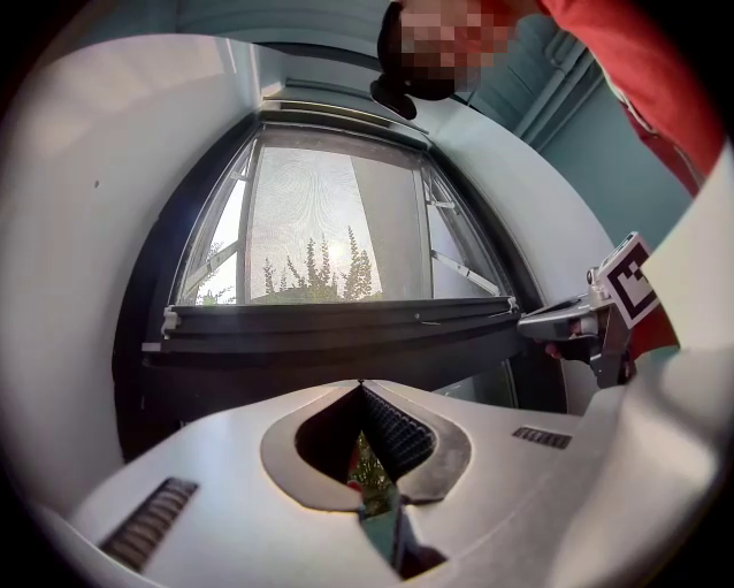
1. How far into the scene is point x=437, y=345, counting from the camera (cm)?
24.5 cm
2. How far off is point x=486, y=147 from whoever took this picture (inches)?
16.7 in
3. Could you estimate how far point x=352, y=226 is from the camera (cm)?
61.1 cm
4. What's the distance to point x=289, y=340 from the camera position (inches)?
7.0 in
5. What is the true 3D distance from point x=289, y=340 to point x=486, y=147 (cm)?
78.1 cm
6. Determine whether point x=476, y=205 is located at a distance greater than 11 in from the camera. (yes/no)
Yes
